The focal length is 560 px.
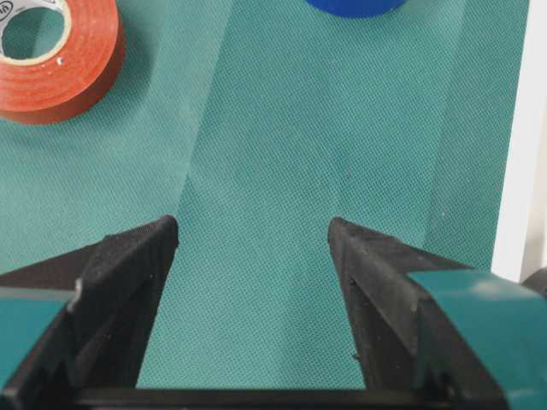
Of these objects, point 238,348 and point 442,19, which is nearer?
point 238,348

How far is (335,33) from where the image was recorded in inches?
10.06

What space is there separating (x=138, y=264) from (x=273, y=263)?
0.401ft

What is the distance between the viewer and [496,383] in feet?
0.258

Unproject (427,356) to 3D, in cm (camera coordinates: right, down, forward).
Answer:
(2.5, 2.3, 8.7)

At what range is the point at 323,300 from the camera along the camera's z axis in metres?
0.239

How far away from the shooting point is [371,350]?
0.399ft

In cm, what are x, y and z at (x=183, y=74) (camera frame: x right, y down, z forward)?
(-3.9, -6.1, 24.6)

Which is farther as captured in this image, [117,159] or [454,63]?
[454,63]

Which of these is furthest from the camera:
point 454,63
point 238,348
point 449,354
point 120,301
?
point 454,63

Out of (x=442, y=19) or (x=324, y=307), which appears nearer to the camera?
(x=324, y=307)

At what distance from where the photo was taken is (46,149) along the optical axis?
235 millimetres

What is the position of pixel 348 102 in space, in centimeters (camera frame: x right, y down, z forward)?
(3.5, -5.0, 25.2)

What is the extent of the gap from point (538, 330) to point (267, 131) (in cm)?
17.9

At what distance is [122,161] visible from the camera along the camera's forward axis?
238mm

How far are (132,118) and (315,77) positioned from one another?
0.275ft

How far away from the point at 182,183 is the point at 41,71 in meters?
0.071

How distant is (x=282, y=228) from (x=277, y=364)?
57 mm

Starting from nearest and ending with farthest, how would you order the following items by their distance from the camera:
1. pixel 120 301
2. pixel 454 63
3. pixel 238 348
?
pixel 120 301
pixel 238 348
pixel 454 63

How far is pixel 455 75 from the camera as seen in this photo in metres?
0.258

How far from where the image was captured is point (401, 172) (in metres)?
0.250

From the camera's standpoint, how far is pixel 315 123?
0.249 metres

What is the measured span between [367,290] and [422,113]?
6.15 inches
